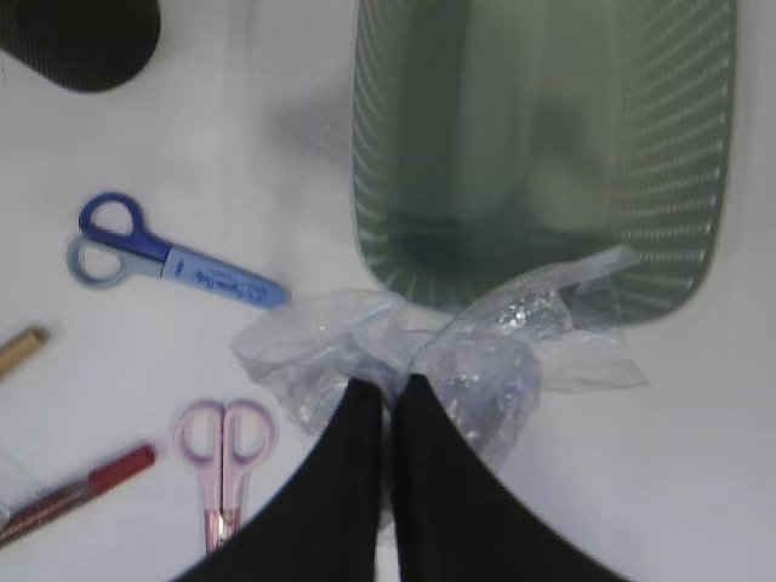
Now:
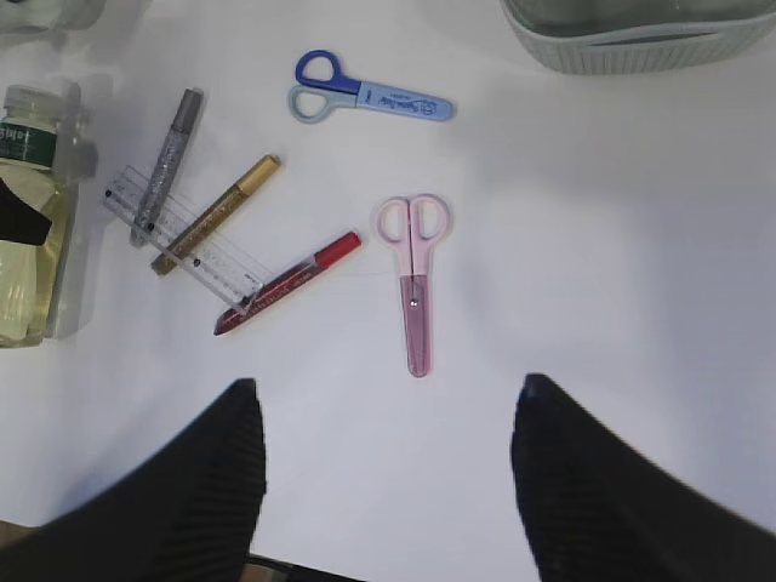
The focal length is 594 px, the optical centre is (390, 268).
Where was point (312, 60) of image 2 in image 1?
[104, 204]
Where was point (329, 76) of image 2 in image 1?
[127, 231]
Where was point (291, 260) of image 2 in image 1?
[55, 470]
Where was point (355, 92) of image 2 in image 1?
[162, 259]
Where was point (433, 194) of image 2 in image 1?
[256, 402]
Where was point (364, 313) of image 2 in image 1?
[152, 549]
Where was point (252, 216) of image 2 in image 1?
[0, 404]
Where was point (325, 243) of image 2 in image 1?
[105, 454]
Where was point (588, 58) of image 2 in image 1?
[452, 300]
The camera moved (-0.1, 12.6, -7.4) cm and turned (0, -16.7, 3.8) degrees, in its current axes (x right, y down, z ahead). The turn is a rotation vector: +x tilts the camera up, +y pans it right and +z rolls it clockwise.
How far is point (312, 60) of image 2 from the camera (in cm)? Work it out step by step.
In image 1: (104, 204)
Lens distortion: small
With the camera's turn undone = (104, 204) rotated by (0, 16.7, -3.8) degrees = (293, 222)
Shift in y = 222 - 60 = 162 px
Pixels from centre = 222 - 268 = -46 px
Depth = (focal length · move down - pixels from centre · move ahead) / shift = (594 · 12.6 - (-46) · (-7.4)) / 162 = (7484.4 - 340.4) / 162 = 7144 / 162 = 44.1 cm
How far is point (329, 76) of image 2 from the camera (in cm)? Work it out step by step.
In image 1: (127, 231)
Lens distortion: small
With the camera's turn undone = (127, 231) rotated by (0, 16.7, -3.8) degrees = (313, 245)
Shift in y = 245 - 76 = 169 px
Pixels from centre = 245 - 268 = -23 px
Depth = (focal length · move down - pixels from centre · move ahead) / shift = (594 · 12.6 - (-23) · (-7.4)) / 169 = (7484.4 - 170.2) / 169 = 7314.2 / 169 = 43.3 cm
